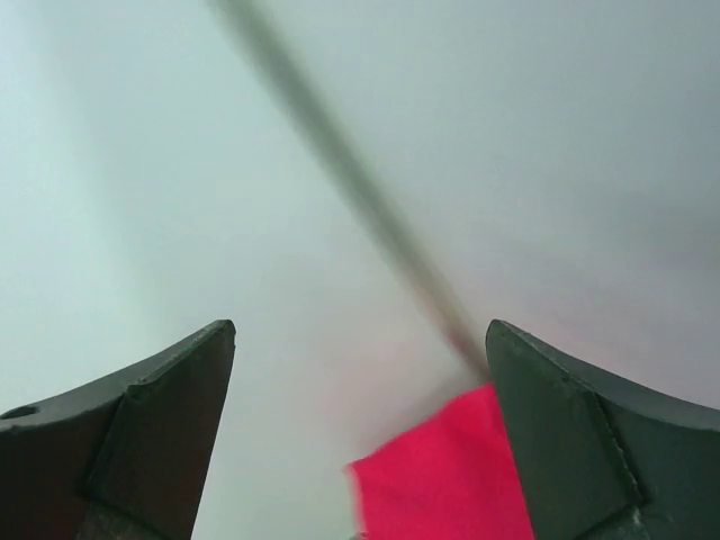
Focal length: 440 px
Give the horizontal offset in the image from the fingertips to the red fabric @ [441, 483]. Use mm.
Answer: right: 84 millimetres
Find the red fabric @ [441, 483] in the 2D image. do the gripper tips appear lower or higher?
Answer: higher
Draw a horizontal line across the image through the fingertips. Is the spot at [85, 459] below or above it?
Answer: below
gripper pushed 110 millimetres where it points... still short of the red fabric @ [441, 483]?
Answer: no
